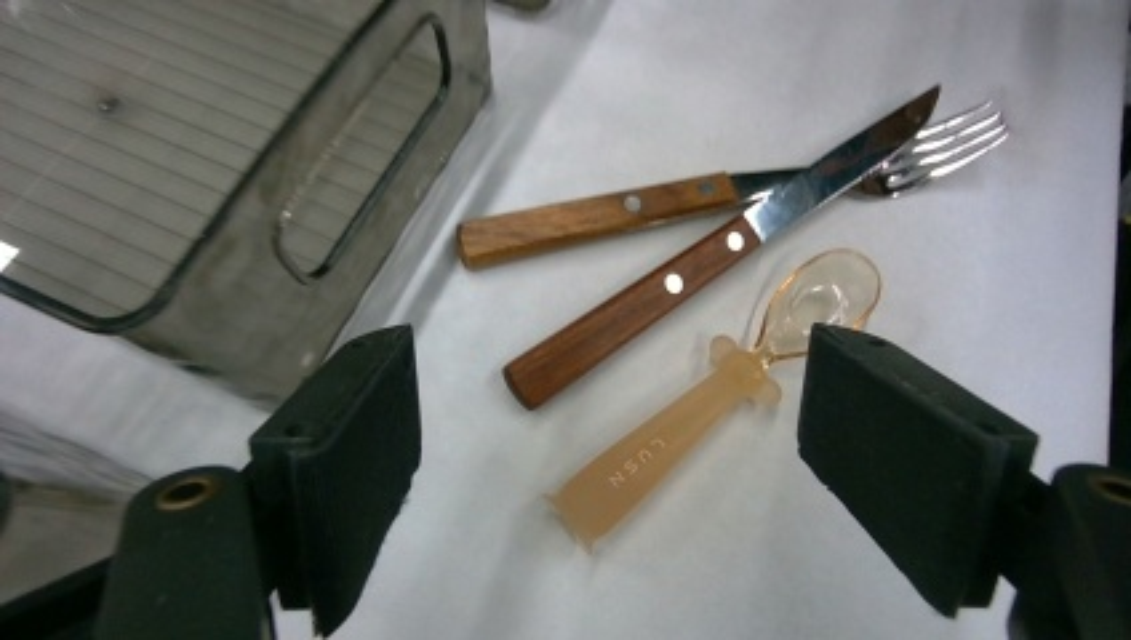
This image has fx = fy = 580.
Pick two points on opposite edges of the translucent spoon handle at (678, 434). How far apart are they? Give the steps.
Actual size: about 7.7 cm
Edge pixels: (567, 522), (762, 369)
Size in the image = sqrt((762 - 567)^2 + (522 - 369)^2) = 248 px
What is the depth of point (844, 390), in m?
0.086
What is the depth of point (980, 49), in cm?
25.1
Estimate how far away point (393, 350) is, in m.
0.087
